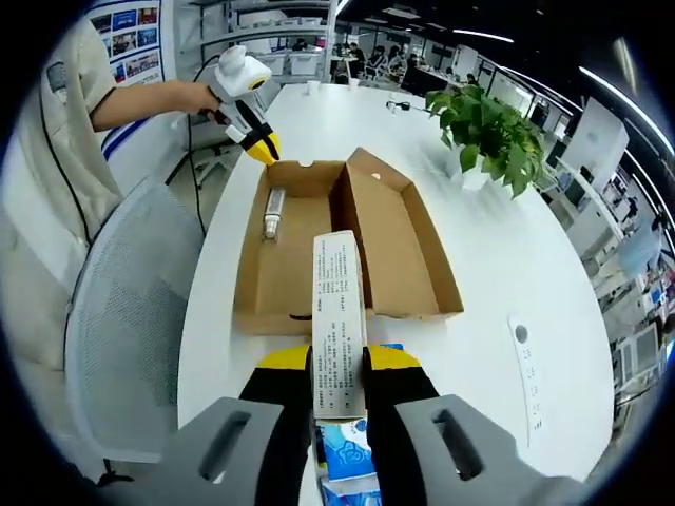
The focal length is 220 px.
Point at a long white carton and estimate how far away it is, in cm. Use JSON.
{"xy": [339, 316], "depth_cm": 11.8}
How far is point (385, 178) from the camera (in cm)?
43.9
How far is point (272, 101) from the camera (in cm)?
95.5
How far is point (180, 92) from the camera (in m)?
0.204
